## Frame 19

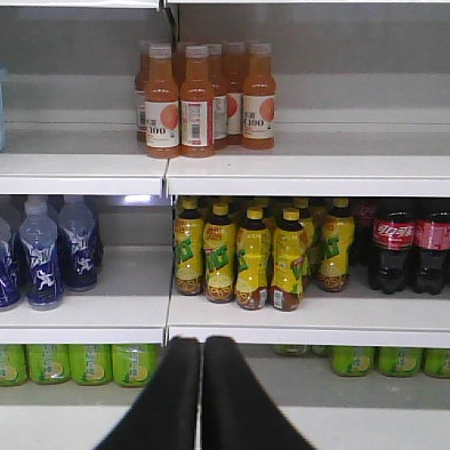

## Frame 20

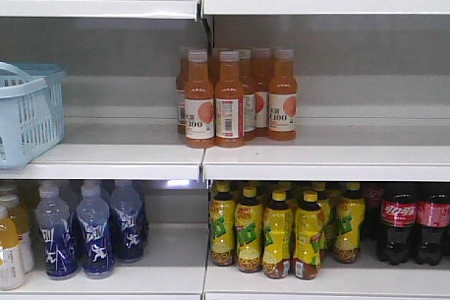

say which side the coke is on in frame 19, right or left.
Right.

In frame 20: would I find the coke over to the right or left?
Right.

